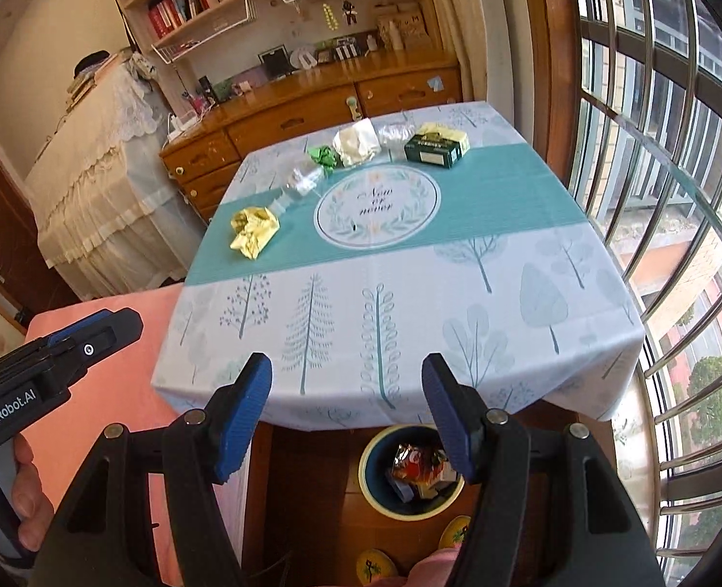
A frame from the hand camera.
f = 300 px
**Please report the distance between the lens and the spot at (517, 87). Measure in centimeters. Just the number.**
66.2

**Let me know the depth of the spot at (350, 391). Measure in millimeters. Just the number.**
305

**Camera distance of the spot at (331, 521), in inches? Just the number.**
29.4

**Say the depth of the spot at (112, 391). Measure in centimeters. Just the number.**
55.4

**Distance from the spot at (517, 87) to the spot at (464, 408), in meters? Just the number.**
0.989

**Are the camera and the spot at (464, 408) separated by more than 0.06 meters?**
yes

